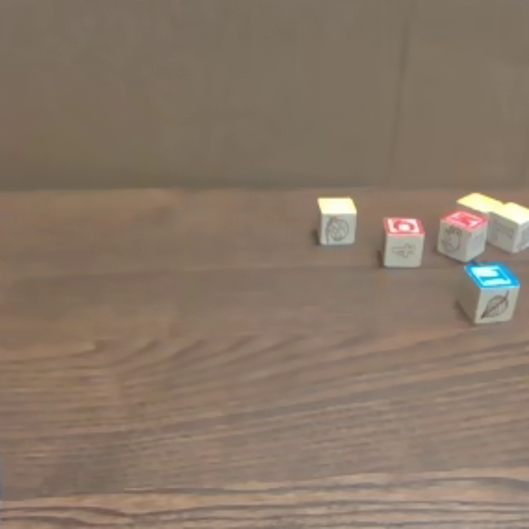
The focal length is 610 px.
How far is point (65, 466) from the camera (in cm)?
30.1
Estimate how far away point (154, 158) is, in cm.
60.0
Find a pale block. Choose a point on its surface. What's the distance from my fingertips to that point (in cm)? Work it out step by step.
Where the fingertips would meet: at (299, 473), depth ≈ 9.5 cm
Pale block: at (490, 288), depth ≈ 40.6 cm
Ahead = object depth − fingertip depth = 40.6 − 9.5 = 31.1 cm
Right of the fingertips ≈ 12.6 cm
Down from the fingertips ≈ -1.4 cm
Distance = √(ahead² + right² + down²) = √(31.1² + 12.6² + (-1.4)²) = 33.6 cm
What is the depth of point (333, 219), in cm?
49.7
